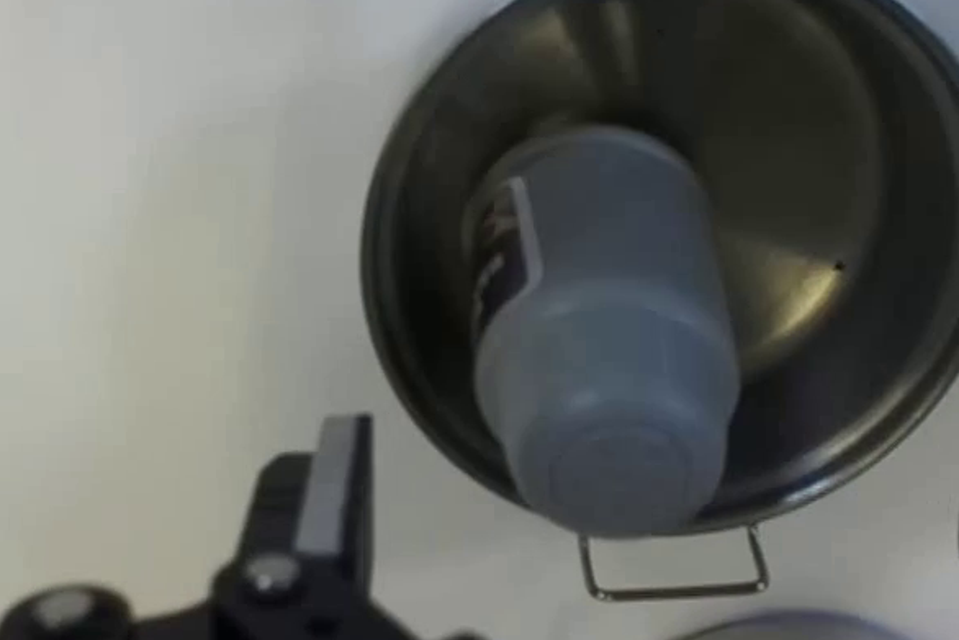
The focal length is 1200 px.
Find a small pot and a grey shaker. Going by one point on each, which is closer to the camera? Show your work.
Small pot: pixel (769, 72), depth ~ 19.8 cm
Grey shaker: pixel (612, 301), depth ~ 17.0 cm
Compare the depths: 17.0 < 19.8
Answer: grey shaker
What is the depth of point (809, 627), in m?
0.260
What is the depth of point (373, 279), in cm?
19.7
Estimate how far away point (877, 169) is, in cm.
20.2
